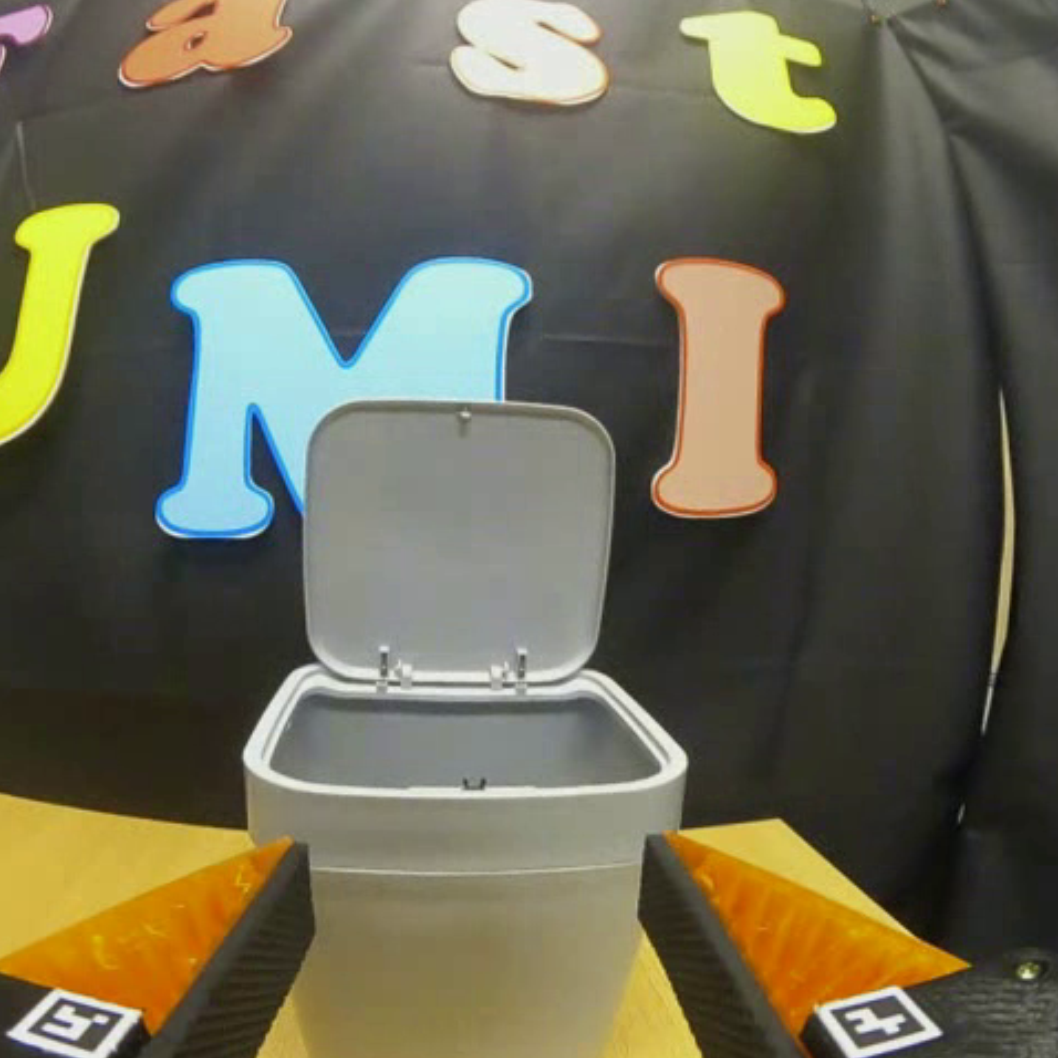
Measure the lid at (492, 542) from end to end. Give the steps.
True size ≈ 19.0 cm
Endpoints: (303, 538), (606, 546)
Apparent size = √((606 - 303)² + (546 - 538)²) = 303 px
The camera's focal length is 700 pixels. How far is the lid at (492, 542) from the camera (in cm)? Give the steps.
Distance = focal length · true size / apparent size = 700 · 19.0 / 303 = 43.9 cm
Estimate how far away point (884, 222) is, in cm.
66.3
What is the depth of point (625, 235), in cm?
63.7
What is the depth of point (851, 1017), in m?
0.061
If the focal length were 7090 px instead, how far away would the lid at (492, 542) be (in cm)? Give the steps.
Distance = focal length · true size / apparent size = 7090 · 19.0 / 303 = 444.6 cm
